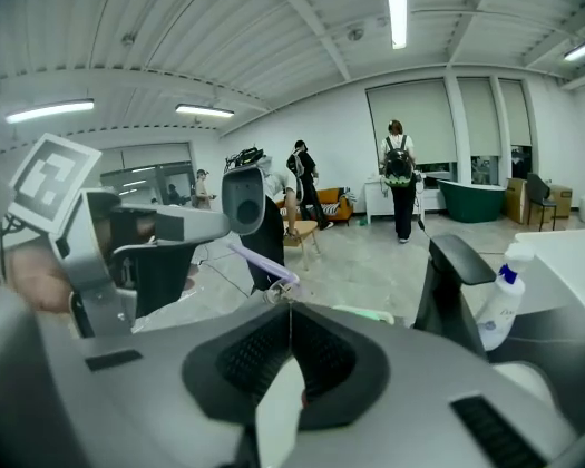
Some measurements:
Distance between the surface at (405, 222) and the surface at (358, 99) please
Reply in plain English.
In the real scene, the surface at (405, 222) and the surface at (358, 99) are separated by 8.3 feet, point to point.
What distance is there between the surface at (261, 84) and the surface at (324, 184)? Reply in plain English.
The estimated distance from the surface at (324, 184) to the surface at (261, 84) is 7.7 feet.
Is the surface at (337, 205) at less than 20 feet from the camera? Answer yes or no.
Yes.
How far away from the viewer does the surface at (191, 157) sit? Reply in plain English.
Looking through the camera, the surface at (191, 157) is about 12.2 feet away.
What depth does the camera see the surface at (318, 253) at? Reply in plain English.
The range from the camera to the surface at (318, 253) is 7.3 feet.
